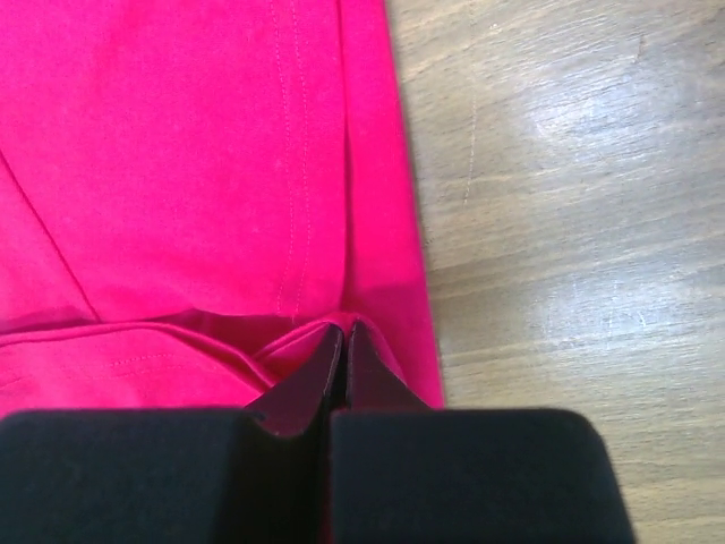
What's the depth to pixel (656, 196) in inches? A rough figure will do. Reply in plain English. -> I'd estimate 6 inches.
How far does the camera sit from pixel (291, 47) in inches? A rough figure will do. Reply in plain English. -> 6 inches or so.
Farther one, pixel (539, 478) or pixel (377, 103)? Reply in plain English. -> The more distant is pixel (377, 103).
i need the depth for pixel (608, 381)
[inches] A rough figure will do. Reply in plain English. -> Roughly 6 inches.
